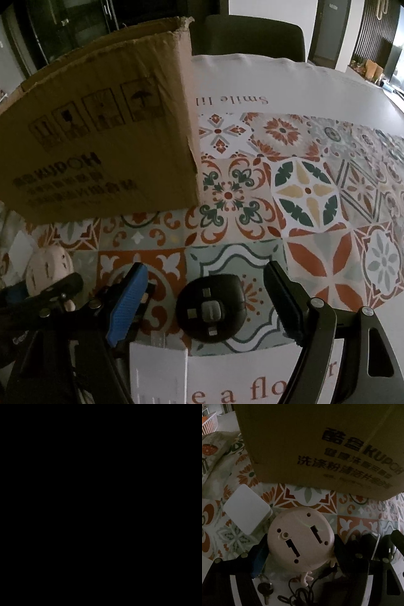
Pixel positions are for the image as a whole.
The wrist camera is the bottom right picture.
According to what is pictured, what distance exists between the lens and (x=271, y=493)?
138 millimetres

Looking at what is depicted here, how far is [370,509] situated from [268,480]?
17.8cm

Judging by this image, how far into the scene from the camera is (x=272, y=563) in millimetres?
110

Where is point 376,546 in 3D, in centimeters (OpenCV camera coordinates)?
(10.4, 5.7, 10.5)

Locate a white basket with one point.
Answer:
(209, 424)

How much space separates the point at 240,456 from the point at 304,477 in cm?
14.1

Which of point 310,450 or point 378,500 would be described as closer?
point 310,450

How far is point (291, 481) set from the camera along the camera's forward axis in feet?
0.43

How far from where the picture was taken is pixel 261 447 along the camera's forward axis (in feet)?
0.24

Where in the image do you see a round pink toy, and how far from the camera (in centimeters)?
[300, 539], 9.0 centimeters

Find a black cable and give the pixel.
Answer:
(300, 602)

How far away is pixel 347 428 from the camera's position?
0.164 ft

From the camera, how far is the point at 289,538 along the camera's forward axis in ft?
0.30

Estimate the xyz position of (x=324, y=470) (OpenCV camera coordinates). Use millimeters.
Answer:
(23, -37, 103)

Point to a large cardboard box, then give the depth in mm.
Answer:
(328, 440), 65 mm

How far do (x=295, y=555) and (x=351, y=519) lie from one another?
0.10 metres

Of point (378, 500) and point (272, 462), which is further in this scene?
point (378, 500)

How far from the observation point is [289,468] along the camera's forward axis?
0.346 feet

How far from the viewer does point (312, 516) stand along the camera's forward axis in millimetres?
101

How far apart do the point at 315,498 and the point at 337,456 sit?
74 mm

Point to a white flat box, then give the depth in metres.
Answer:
(247, 509), 0.104 metres

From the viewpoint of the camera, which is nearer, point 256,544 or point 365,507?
point 256,544
